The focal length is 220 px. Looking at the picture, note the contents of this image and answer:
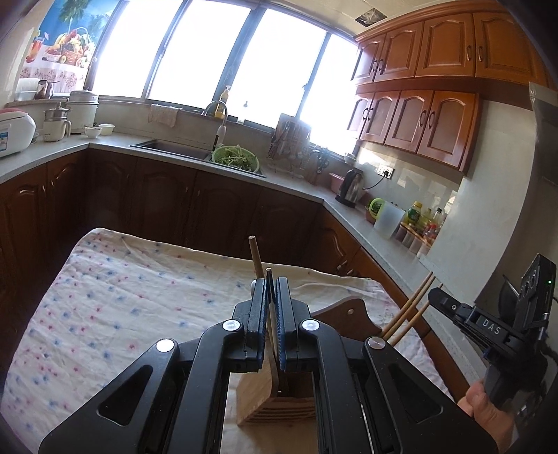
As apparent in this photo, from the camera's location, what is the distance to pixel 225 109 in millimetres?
1298

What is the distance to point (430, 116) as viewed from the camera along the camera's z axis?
760 millimetres

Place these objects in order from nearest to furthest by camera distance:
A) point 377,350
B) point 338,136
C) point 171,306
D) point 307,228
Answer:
point 377,350
point 171,306
point 307,228
point 338,136

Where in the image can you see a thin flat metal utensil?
(274,353)

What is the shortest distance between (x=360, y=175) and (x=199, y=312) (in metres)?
1.255

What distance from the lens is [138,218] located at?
1081mm

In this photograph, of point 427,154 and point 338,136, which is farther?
point 338,136

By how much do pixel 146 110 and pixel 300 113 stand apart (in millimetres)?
1257

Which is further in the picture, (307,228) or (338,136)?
(338,136)

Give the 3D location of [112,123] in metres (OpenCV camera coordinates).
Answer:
(-1.237, -0.835, 1.223)

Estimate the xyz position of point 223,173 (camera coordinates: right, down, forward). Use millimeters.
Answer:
(-228, -284, 1060)

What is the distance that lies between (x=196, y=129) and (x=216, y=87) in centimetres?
43.6

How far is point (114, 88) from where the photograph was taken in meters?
1.227

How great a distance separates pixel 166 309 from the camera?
0.299 metres

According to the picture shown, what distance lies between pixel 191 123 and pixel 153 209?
2.379ft

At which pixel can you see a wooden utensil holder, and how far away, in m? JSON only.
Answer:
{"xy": [269, 398], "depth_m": 0.128}

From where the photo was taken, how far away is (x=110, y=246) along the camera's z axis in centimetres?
35.4

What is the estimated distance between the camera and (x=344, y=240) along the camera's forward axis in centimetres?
94.6

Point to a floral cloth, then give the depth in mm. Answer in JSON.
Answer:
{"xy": [122, 297], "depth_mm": 278}

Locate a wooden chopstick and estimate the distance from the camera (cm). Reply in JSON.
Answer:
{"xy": [256, 258], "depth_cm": 14.1}

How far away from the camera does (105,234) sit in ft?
1.196
